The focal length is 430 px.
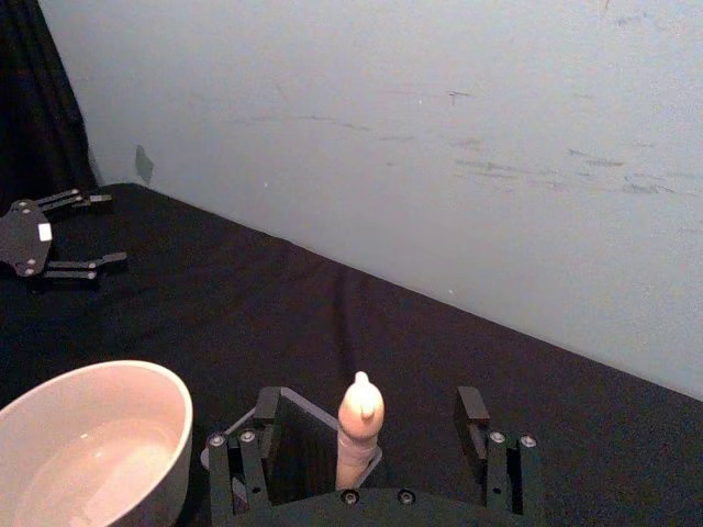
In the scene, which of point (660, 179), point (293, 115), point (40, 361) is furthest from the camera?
point (293, 115)

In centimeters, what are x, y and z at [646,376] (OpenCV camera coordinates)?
(26.6, 10.0, 38.3)

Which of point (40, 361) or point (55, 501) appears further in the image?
point (40, 361)

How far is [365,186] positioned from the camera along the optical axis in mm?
488

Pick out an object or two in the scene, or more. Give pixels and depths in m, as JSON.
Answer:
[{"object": "small white label", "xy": [44, 232], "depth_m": 0.351}]

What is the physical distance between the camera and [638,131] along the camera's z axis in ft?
1.014

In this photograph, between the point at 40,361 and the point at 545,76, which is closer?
the point at 545,76

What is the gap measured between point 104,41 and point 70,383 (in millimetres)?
620

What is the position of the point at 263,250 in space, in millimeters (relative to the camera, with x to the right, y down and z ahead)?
(-116, -18, 584)

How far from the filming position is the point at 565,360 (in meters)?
0.396

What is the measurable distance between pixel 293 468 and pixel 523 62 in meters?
0.332

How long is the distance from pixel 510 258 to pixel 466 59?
0.604 ft

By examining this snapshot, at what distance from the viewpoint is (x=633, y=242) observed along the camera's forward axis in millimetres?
343

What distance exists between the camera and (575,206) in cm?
35.8

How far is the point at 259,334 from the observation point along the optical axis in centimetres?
43.7

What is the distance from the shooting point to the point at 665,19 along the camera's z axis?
27.6cm

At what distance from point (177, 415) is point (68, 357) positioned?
197mm

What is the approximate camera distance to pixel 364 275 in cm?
52.6
